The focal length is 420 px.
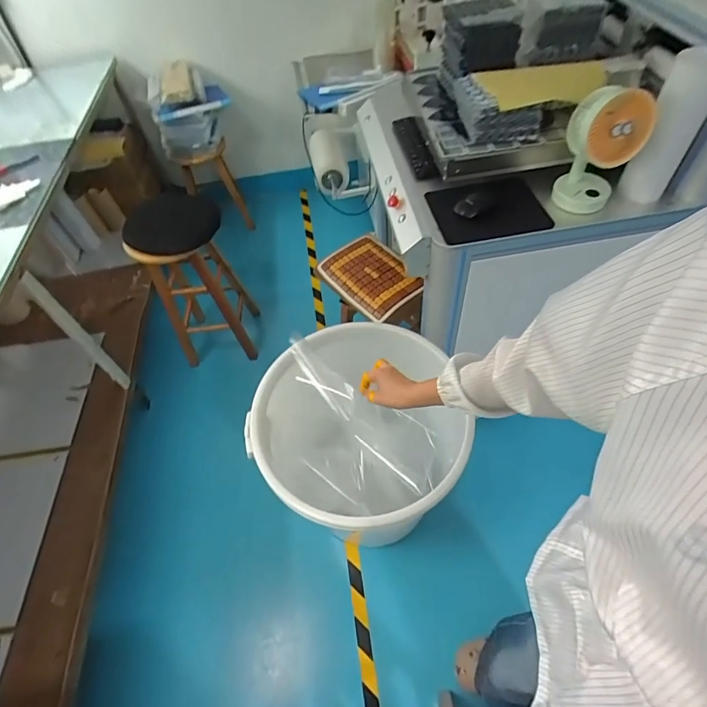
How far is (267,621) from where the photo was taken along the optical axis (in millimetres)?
1328

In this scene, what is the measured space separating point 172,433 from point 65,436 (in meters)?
0.335

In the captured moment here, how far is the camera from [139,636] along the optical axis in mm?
1236

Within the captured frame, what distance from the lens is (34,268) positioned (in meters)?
1.741

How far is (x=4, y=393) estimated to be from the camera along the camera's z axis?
5.310 ft

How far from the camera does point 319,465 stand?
1.249 metres

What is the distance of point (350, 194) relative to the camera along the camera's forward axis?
1805mm

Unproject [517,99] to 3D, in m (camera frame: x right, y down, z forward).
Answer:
(0.384, -0.596, 0.978)

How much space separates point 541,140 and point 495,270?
0.292 metres

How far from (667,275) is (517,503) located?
1260mm

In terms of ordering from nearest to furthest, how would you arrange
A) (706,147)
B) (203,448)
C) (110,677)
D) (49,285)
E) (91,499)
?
(706,147), (110,677), (91,499), (203,448), (49,285)

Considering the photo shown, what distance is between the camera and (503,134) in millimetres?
906

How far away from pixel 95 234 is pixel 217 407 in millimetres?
1011

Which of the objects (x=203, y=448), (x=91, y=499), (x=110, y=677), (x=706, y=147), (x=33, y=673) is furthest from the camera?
(x=203, y=448)

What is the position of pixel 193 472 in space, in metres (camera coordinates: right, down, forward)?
(-0.578, 0.431, 1.509)

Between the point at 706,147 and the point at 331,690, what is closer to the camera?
the point at 706,147

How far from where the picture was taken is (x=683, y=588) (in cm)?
22.5

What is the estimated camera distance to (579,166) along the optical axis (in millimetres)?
902

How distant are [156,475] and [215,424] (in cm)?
27.3

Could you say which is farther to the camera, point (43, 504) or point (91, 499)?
point (43, 504)

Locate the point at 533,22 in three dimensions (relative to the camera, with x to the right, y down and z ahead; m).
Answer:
(0.410, -0.754, 0.952)

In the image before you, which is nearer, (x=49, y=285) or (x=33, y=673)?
(x=33, y=673)

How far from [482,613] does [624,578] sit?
1.149 metres
